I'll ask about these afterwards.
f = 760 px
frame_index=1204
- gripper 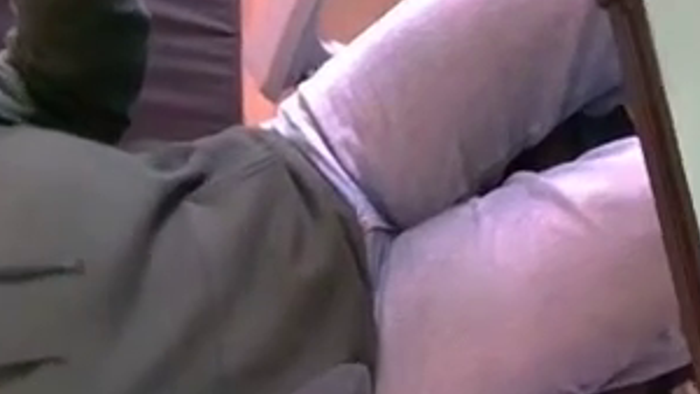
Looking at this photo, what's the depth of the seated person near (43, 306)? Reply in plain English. About 560 mm from the camera.
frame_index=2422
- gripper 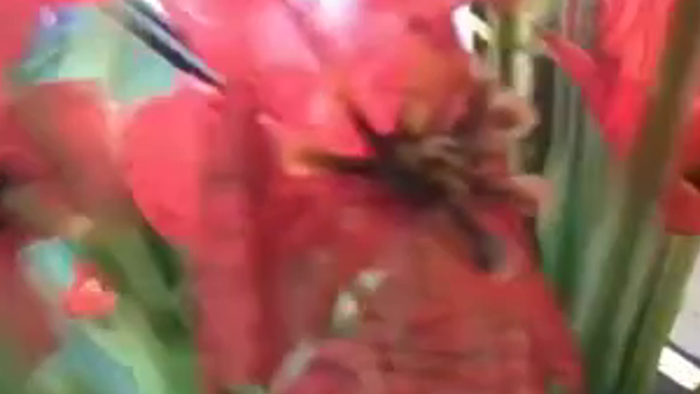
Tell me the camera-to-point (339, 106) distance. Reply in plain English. Point (339, 106) sits about 81 mm away.
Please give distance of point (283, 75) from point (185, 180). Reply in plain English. The distance is about 16 mm.
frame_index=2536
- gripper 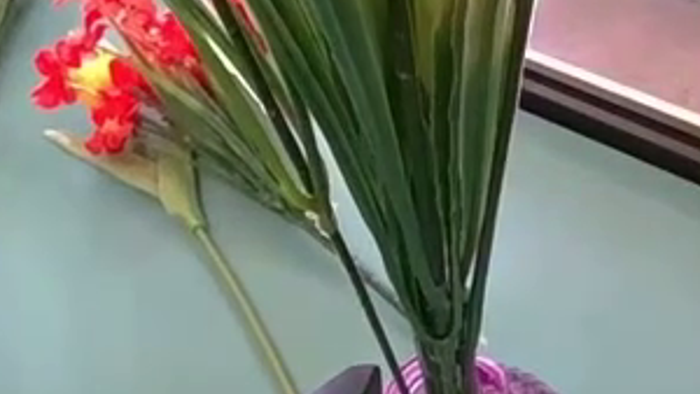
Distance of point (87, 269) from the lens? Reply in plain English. Estimated at 421 mm.
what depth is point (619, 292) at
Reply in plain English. Roughly 307 mm from the viewpoint.
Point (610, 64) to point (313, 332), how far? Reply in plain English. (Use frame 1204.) I'd say 361 mm.
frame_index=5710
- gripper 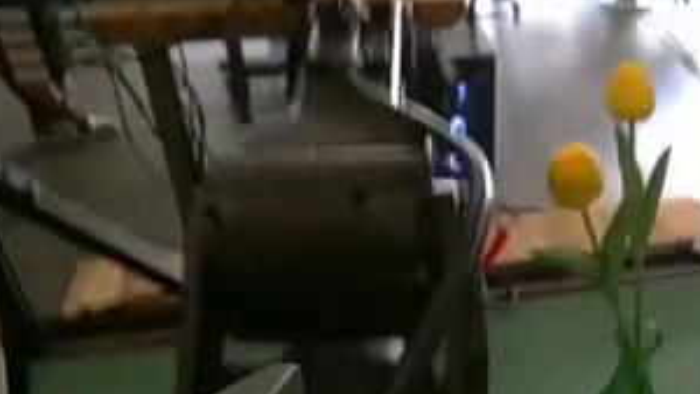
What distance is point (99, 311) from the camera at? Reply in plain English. Roughly 833 mm from the viewpoint.
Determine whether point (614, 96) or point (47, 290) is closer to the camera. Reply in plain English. Point (614, 96) is the nearer one.
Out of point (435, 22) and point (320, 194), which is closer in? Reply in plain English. Pretty sure it's point (320, 194).
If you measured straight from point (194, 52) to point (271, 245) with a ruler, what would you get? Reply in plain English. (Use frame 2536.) ~115 mm
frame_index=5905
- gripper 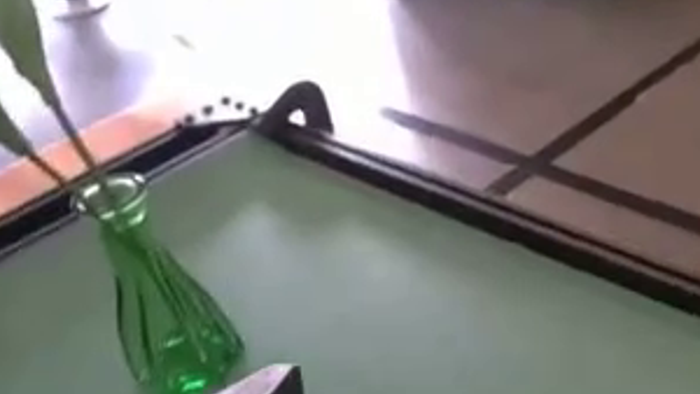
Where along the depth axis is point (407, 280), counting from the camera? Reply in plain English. Depth: 512 mm.
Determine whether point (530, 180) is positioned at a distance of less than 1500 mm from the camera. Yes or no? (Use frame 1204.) yes
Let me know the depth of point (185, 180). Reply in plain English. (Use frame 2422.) About 89 mm from the camera.
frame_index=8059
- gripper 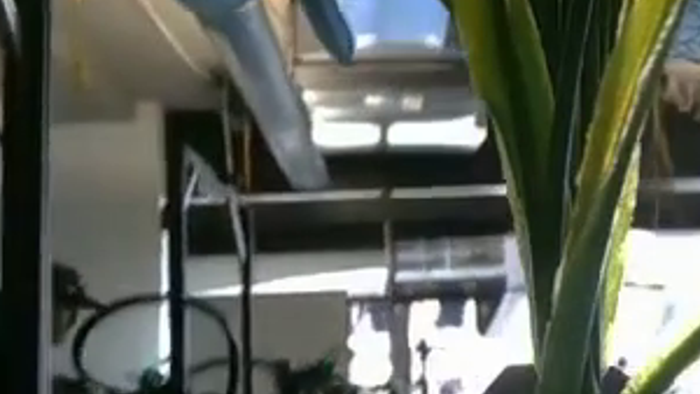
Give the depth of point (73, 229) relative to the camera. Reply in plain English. Approximately 4715 mm.
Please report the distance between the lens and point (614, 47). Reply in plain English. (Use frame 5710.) Somewhere near 3502 mm.
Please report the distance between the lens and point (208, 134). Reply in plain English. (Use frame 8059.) The depth is 4969 mm.
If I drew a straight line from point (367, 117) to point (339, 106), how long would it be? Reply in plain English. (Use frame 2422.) Just about 3 mm.
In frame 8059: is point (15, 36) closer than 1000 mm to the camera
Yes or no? yes
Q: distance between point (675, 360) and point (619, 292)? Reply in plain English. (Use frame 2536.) Somewhere around 40 mm.
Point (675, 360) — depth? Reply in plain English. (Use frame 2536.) It's about 280 mm away.
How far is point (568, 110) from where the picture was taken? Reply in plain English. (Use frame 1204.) 709 mm, roughly.
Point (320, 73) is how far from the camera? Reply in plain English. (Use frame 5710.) I'd estimate 317 mm.
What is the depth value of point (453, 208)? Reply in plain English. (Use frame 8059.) Close to 4643 mm.
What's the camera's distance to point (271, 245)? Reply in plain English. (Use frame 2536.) Estimated at 391 mm.
